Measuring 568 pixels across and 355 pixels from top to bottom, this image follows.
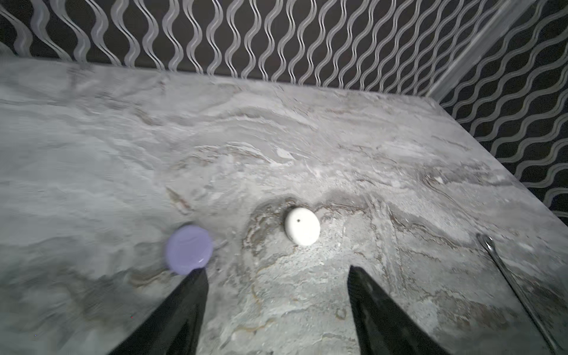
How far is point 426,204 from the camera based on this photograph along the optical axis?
0.383m

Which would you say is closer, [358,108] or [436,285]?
[436,285]

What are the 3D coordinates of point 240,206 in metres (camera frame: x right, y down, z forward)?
(-0.056, 0.054, 0.283)

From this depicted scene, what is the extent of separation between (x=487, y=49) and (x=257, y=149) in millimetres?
810

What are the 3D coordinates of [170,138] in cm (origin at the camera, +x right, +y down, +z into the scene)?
(-17.6, -4.1, 32.2)

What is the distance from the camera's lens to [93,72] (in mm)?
365

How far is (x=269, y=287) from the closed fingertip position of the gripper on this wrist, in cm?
16.2

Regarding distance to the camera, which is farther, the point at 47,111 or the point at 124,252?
the point at 47,111

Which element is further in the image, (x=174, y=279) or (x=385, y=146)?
(x=385, y=146)

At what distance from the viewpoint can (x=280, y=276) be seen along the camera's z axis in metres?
0.243

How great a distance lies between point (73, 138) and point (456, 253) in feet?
2.011

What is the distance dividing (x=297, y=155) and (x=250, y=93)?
0.612ft

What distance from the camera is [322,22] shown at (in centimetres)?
47.4

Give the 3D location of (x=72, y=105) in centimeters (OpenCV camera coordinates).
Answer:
(-32.5, -8.8, 31.1)

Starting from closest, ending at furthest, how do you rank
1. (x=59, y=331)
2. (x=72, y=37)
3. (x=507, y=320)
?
1. (x=59, y=331)
2. (x=507, y=320)
3. (x=72, y=37)

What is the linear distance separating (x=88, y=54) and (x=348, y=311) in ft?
2.023

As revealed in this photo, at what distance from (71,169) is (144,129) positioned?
101mm

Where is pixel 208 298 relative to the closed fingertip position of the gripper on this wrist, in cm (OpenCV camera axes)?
(-7.5, 8.2, 11.8)

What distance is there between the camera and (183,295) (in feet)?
0.252

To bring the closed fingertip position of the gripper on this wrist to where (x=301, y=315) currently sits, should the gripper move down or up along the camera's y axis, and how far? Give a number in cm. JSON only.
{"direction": "down", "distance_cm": 10.8}

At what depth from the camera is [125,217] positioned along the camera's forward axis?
23.7 centimetres

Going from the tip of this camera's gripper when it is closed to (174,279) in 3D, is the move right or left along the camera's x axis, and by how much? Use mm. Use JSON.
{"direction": "left", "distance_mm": 113}

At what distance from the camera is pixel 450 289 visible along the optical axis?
29.0cm

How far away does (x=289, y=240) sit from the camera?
273 millimetres

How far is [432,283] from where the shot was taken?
289 mm

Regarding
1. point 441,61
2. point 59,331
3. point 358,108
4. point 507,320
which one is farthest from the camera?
point 441,61

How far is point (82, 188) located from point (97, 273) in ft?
0.341
